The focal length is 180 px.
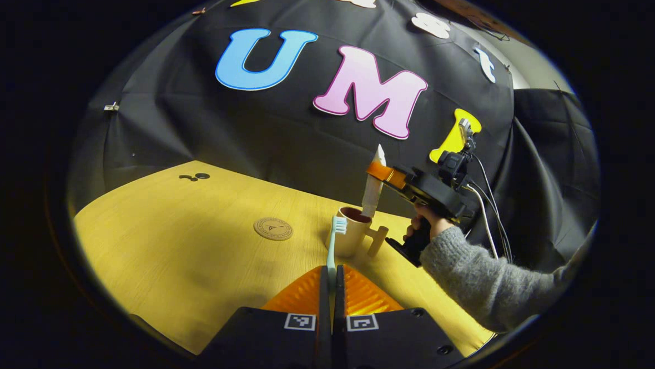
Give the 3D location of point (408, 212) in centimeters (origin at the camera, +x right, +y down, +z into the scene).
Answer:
(37.8, 14.7, 75.7)

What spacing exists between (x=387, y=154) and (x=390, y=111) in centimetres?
17.6

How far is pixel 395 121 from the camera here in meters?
0.558

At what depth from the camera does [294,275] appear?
251mm

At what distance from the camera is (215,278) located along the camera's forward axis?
0.184 m

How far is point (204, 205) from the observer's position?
0.355m

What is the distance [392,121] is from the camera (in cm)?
55.8

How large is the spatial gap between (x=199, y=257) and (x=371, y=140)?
1.984 ft

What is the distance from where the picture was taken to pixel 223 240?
276 mm

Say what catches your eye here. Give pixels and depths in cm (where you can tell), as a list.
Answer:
- pale wooden desktop (162, 252)
- beige handled cup (351, 230): 35.3 cm
- round cork coaster (273, 228): 37.8 cm
- light-blue toothbrush (331, 258)

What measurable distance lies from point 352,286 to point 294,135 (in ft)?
1.806

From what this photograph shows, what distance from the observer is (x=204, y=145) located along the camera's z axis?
0.553 meters

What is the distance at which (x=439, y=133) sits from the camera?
58.2 cm

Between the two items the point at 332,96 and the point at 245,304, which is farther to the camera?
the point at 332,96

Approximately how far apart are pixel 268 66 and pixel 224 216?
518 millimetres

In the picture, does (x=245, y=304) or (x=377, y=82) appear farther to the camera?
(x=377, y=82)

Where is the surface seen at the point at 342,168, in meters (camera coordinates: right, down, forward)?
(0.055, -0.065, 0.636)

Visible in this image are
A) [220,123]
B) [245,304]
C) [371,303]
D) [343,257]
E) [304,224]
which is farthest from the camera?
[220,123]
